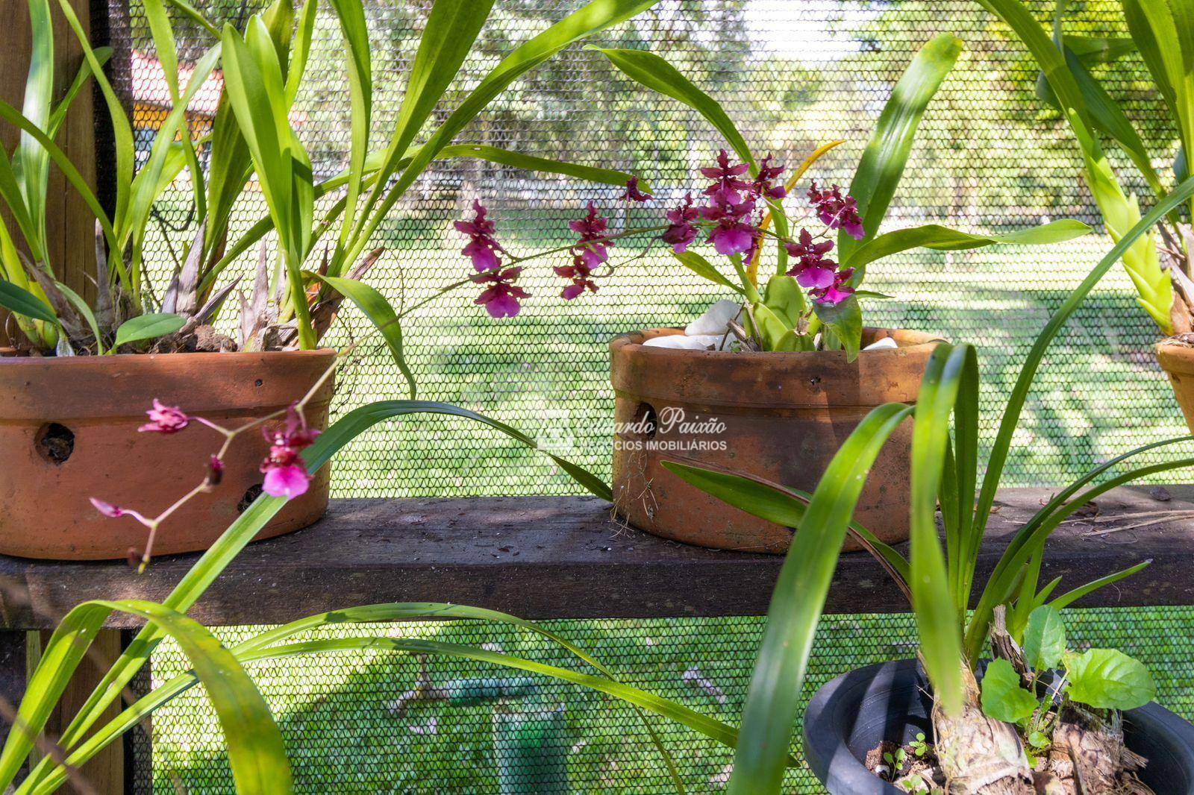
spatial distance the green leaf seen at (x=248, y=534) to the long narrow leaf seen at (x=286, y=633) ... 0.059 m
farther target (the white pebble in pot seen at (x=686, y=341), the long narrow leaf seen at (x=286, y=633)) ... the white pebble in pot
